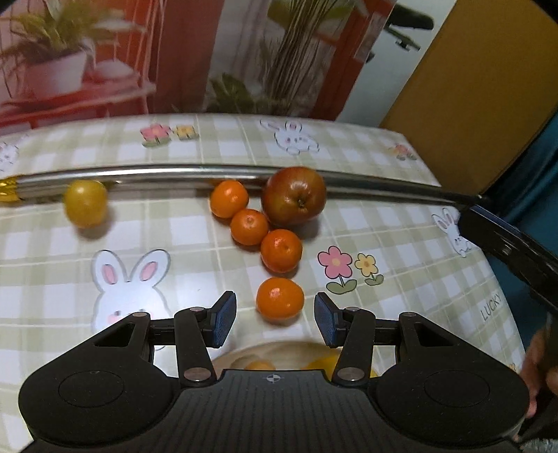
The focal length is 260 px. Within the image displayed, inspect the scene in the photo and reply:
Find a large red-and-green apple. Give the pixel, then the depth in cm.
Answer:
(294, 200), 23.2 cm

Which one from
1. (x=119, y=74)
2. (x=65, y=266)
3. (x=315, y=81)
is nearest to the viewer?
(x=65, y=266)

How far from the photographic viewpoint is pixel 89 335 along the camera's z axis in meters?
0.16

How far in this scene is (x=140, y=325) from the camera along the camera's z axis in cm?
8.7

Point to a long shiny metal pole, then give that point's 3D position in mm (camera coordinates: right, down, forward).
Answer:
(157, 174), at (-115, -59, 235)

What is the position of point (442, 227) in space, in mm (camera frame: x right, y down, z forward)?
(286, -13, 372)

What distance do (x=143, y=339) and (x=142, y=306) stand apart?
128mm

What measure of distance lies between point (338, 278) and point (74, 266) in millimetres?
258

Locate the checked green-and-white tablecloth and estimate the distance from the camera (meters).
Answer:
(401, 223), 0.339 meters

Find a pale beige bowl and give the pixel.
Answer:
(244,352)

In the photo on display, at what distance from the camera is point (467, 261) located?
0.35m

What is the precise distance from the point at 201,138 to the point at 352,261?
24.6 cm

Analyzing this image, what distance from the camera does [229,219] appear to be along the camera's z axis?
25.9cm

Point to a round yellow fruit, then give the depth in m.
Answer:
(85, 202), 0.180 m

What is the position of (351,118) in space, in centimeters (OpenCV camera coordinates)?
(32.8, -48.9, 97.9)

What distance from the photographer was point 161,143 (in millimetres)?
295

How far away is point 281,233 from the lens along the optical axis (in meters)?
0.23

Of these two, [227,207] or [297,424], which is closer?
[297,424]

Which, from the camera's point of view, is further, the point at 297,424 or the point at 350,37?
the point at 350,37

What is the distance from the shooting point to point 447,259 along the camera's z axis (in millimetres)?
333

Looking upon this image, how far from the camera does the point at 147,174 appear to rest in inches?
9.08

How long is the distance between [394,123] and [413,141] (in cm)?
6.3
